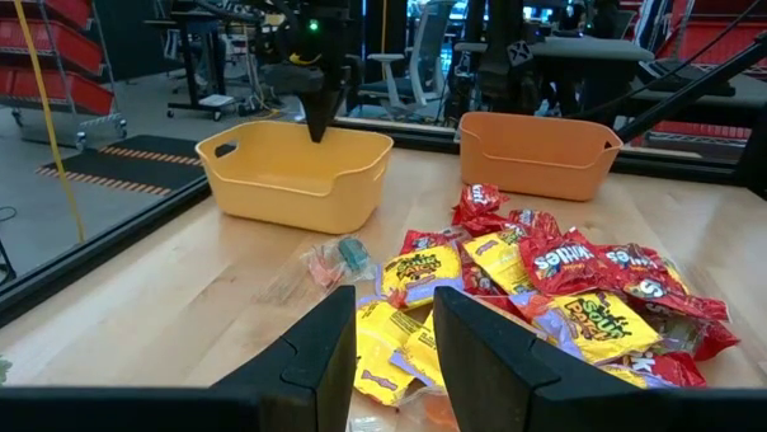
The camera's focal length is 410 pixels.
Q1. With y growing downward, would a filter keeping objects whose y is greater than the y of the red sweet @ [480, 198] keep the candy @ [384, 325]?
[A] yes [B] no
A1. A

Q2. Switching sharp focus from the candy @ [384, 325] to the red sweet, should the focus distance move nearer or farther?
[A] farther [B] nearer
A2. A

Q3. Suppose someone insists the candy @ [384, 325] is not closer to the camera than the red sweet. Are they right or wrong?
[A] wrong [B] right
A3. A

